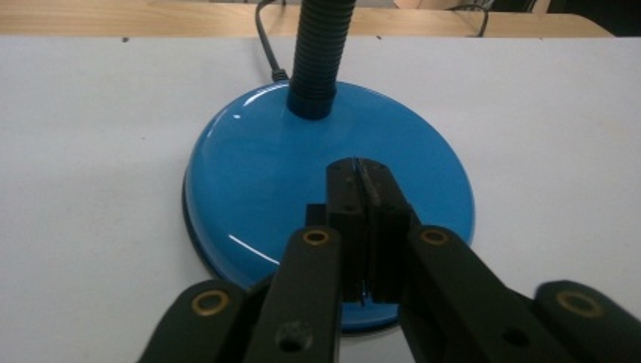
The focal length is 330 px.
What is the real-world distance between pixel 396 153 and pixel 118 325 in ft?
0.451

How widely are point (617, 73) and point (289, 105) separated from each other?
13.71 inches

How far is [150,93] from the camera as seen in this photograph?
0.197 meters

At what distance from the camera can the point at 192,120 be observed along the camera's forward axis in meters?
0.189

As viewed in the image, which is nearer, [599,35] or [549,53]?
[549,53]

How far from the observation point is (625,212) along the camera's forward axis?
20.0 cm

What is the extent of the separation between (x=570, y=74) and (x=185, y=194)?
34.7 cm

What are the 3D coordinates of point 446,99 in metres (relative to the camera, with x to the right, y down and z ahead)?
(0.094, -0.062, 0.244)

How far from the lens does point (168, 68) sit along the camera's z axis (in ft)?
0.702

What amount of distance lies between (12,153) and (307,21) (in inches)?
6.05

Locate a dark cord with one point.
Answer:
[265, 37]

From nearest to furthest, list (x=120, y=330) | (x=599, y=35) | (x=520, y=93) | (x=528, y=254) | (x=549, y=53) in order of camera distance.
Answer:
(x=120, y=330) < (x=528, y=254) < (x=520, y=93) < (x=549, y=53) < (x=599, y=35)

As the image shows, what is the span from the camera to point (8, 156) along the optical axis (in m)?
0.156

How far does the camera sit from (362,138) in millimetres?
165

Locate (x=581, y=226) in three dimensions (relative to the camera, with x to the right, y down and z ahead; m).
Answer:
(0.150, 0.025, 0.187)

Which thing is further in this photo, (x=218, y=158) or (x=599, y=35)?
(x=599, y=35)

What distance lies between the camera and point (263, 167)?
0.473ft

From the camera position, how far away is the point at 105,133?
173mm
